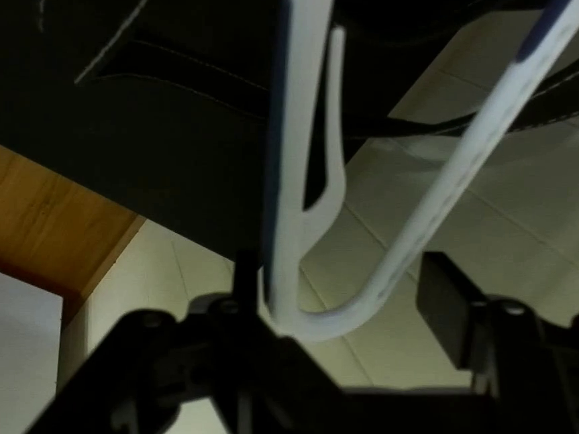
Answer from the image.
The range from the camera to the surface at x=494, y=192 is 41 centimeters.
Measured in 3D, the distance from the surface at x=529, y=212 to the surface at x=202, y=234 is 29 centimeters.
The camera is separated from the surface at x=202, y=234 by 49 centimeters.
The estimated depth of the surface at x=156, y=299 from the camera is 74 centimeters.
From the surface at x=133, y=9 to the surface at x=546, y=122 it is 29 centimeters.
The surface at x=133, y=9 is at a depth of 36 centimeters.
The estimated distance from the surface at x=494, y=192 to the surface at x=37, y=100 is 37 centimeters.
